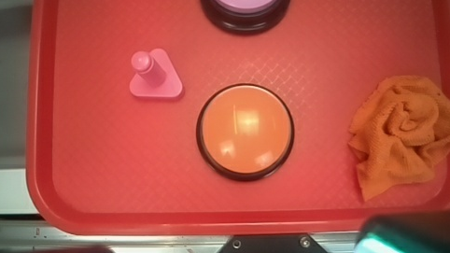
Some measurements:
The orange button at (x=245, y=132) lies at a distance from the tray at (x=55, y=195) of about 0.178 m.
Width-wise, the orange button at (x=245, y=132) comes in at 0.075 m.
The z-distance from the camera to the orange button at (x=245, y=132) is 0.243 m.
